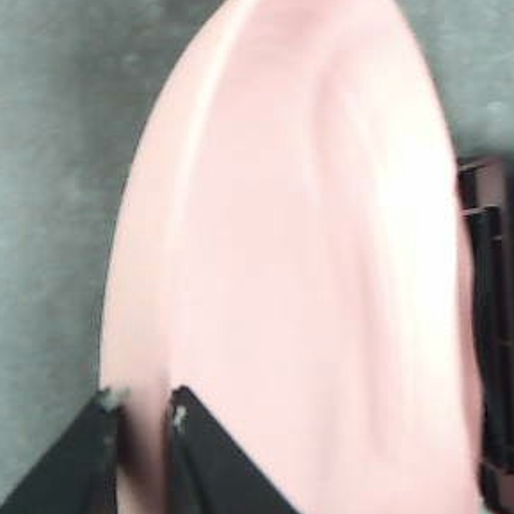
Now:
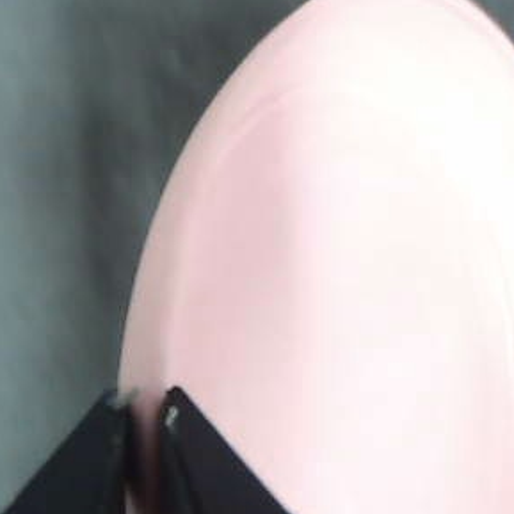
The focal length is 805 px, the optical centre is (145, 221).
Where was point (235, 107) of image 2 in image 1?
moved
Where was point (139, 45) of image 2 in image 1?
out of view
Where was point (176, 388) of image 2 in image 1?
on the gripper
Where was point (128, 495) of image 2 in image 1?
on the gripper
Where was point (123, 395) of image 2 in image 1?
on the gripper
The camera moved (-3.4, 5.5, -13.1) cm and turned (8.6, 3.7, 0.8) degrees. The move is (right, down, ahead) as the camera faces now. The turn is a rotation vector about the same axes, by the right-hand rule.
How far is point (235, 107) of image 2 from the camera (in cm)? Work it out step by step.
Match in image 1: it moved, so can't triangulate
Depth ≈ 14.4 cm
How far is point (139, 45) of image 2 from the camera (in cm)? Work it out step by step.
Match in image 1: out of view, so can't triangulate
Depth ≈ 44.9 cm
